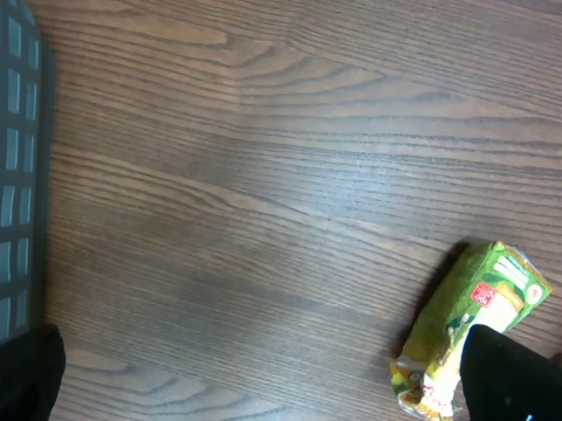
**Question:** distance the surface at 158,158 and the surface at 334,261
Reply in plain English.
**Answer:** roughly 16.7 cm

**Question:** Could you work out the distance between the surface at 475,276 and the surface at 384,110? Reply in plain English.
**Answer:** Best guess: 14.5 cm.

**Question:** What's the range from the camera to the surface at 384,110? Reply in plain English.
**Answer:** 31.5 cm or so.

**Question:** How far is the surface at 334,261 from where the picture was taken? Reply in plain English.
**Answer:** 31.5 cm or so.

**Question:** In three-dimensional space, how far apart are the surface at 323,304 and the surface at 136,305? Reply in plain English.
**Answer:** Roughly 15.5 cm in a straight line.

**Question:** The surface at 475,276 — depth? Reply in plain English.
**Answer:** Approximately 28.1 cm.

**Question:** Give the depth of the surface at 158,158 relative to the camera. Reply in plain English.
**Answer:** 30.7 cm or so.

